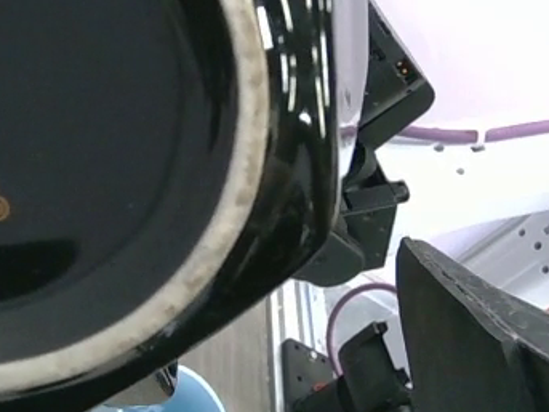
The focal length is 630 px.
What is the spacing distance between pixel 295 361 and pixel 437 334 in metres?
0.580

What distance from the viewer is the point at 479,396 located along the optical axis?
0.096 m

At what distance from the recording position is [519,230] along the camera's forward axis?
1.570ft

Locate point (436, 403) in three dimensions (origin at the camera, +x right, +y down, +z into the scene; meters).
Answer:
(0.030, 0.037, 0.118)

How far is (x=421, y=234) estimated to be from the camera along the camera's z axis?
362mm

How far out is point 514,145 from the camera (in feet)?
1.176

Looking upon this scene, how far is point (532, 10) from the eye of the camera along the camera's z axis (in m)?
0.681

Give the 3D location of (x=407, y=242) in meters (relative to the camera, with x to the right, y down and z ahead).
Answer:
(0.030, 0.008, 0.143)

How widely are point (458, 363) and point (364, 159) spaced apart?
8.19 inches

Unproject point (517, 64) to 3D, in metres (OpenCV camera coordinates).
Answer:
(0.286, -0.166, 0.730)

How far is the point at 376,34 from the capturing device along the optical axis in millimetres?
254

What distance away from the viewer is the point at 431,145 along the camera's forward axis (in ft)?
1.165

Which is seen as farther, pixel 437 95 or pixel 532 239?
pixel 437 95

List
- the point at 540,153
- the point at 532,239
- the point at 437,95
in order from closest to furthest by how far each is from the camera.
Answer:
the point at 540,153
the point at 532,239
the point at 437,95

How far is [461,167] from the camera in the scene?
1.142 ft

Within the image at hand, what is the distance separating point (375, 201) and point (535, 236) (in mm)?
206

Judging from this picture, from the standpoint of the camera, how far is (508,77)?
741 mm

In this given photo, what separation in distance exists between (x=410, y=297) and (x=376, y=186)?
19.6 centimetres

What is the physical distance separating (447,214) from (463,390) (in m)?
0.260

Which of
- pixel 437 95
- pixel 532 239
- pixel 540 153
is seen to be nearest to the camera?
pixel 540 153

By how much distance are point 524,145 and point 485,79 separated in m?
0.412

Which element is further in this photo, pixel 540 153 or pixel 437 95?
pixel 437 95
